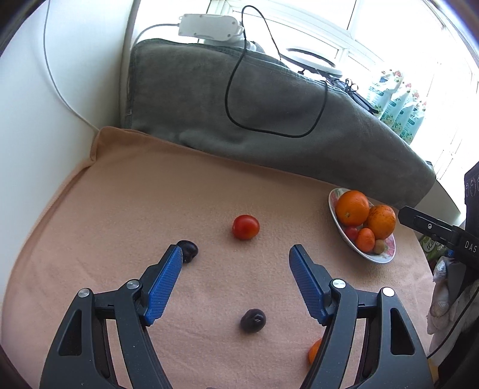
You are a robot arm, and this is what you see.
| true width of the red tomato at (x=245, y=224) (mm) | 33 |
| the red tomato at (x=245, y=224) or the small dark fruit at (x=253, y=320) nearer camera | small dark fruit |
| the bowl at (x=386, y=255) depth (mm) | 230 |
